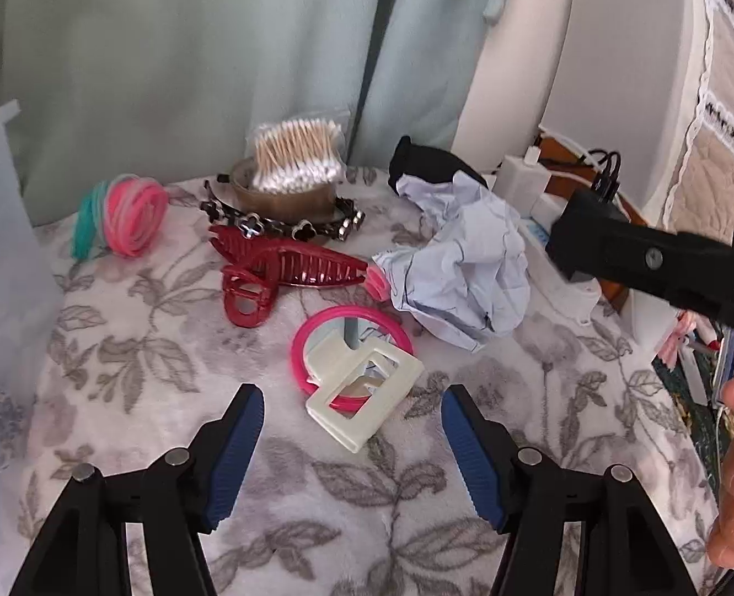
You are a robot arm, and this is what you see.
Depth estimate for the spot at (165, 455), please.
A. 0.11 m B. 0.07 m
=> B. 0.07 m
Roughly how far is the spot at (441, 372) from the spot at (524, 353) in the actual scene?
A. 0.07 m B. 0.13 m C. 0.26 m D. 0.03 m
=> A. 0.07 m
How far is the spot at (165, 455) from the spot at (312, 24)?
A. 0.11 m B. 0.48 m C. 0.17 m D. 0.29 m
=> D. 0.29 m
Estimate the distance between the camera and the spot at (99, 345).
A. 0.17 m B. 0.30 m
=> A. 0.17 m
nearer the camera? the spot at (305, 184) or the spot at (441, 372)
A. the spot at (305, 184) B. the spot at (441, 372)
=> B. the spot at (441, 372)
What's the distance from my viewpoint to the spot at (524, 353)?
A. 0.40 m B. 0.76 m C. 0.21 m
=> C. 0.21 m
